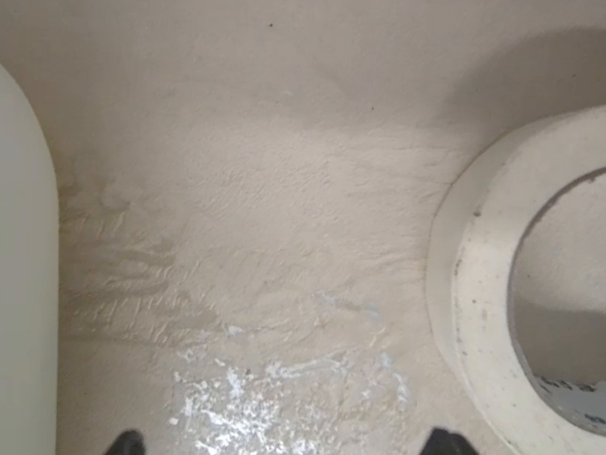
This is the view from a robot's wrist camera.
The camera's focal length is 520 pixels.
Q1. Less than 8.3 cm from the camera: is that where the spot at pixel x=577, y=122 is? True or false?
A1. false

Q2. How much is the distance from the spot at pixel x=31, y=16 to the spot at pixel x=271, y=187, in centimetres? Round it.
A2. 11

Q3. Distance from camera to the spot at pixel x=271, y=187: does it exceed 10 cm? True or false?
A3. true

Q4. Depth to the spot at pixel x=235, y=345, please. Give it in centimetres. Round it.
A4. 21

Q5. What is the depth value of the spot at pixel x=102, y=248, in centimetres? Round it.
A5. 21

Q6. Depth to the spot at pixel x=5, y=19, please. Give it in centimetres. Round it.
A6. 20

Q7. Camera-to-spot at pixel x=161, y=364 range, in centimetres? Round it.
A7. 21

